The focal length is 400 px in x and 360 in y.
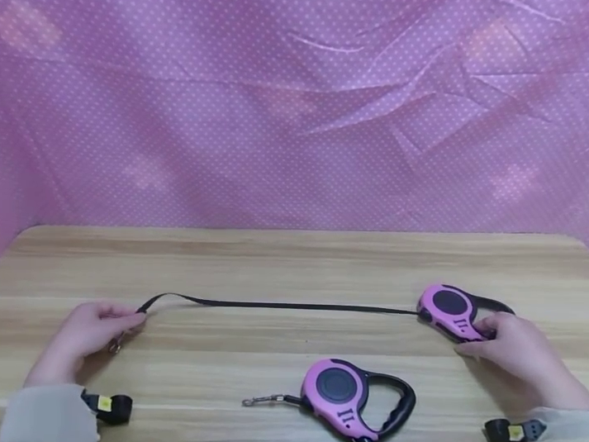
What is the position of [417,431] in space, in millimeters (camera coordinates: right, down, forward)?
(137, 261, 436)

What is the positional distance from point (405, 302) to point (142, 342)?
372mm

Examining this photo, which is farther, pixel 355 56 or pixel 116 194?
pixel 116 194

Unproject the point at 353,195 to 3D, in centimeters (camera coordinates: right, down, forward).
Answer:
(10.0, -4.7, 68.2)

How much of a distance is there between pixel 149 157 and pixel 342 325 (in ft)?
1.348

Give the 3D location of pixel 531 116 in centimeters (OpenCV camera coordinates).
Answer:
(35.0, -17.1, 60.0)

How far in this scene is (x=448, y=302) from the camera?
1.836ft

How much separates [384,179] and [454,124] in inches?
5.37

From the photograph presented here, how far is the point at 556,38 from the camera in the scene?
521 millimetres

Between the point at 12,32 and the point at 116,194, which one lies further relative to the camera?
the point at 116,194

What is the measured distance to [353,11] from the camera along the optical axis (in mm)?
489

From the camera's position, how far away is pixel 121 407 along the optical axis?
0.427 meters

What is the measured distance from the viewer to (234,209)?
2.256ft

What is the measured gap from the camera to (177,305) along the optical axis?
1.862 ft

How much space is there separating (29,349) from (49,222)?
0.927ft

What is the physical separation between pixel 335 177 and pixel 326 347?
29.9 centimetres

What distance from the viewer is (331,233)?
74.0 cm

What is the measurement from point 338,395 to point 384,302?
0.183 m

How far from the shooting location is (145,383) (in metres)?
0.468

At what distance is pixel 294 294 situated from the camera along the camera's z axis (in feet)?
1.923

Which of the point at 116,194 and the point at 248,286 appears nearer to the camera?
the point at 248,286
